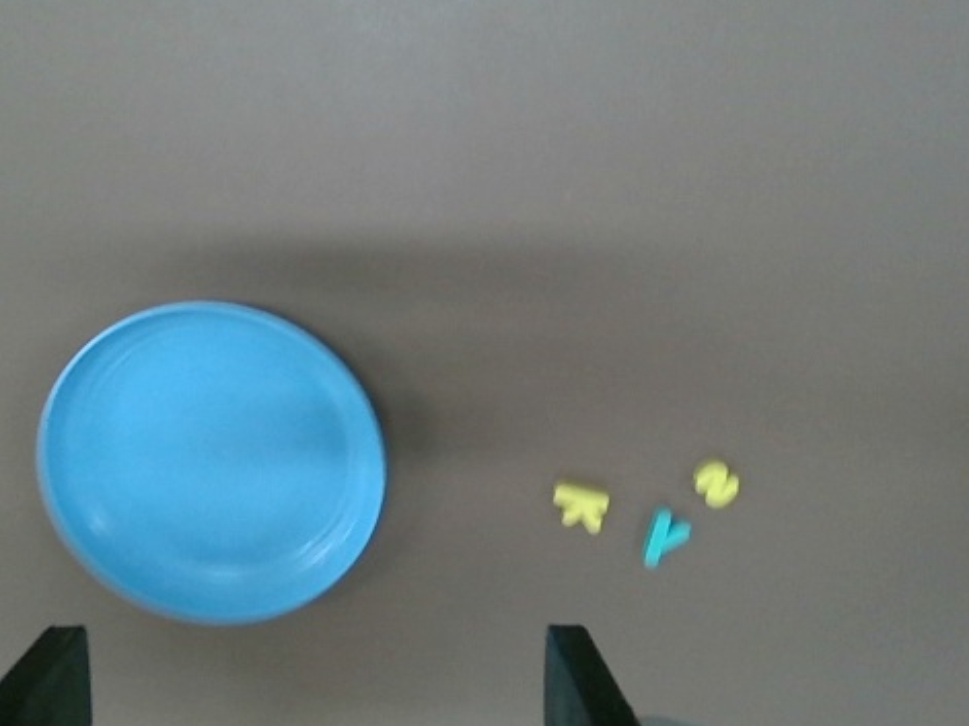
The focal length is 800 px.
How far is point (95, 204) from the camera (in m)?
0.440
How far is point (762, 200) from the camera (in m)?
0.431
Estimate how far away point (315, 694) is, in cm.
53.0
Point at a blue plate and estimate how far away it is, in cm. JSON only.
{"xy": [212, 449], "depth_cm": 47.6}
